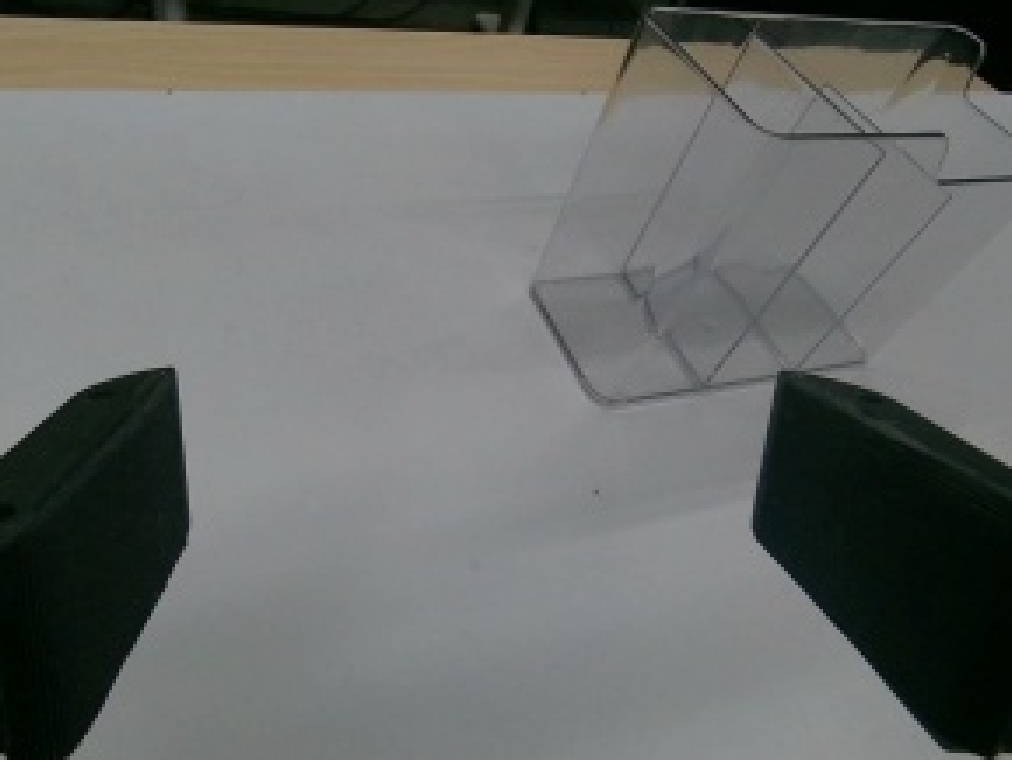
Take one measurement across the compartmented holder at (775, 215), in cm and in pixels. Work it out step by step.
Physical size ~ 13.5 cm
Opposite edges: (567, 202), (1004, 227)
Apparent size = sqrt((1004 - 567)**2 + (227 - 202)**2) = 438 px
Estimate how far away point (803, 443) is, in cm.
9.6
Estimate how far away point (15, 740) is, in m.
0.07
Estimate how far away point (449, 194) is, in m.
0.30
